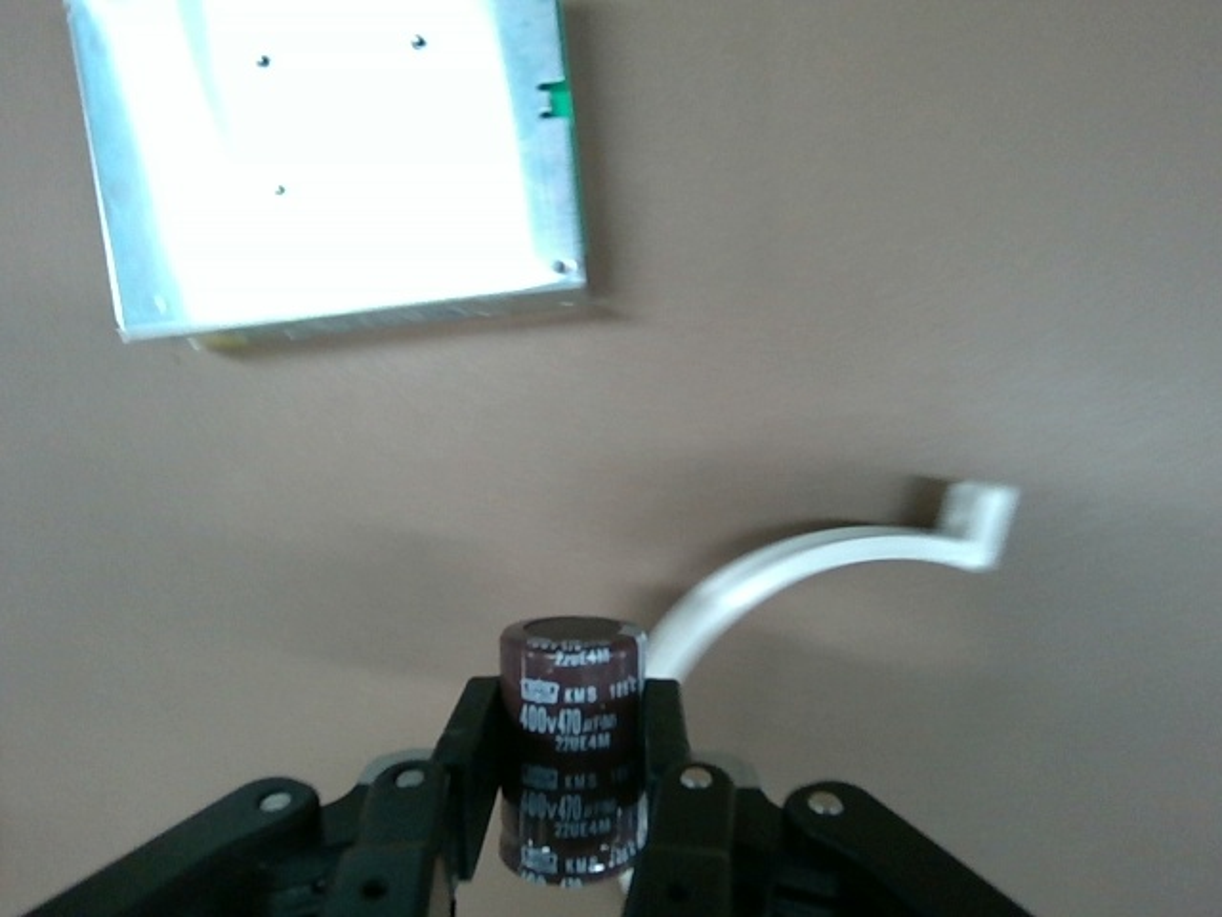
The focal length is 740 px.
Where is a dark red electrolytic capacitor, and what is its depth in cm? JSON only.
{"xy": [569, 669], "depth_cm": 13.4}
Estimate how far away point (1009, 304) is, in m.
0.23
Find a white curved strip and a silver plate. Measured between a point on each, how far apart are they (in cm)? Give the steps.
White curved strip: pixel (978, 511), depth: about 21.4 cm
Silver plate: pixel (316, 163), depth: about 19.6 cm
Gap across the image: about 20.7 cm
Depth gap = 21.4 - 19.6 = 1.8 cm
Total distance = sqrt(gap across the image^2 + depth gap^2) = sqrt(20.7^2 + 1.8^2) = 20.8 cm
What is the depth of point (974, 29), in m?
0.22
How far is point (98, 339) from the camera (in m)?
0.24
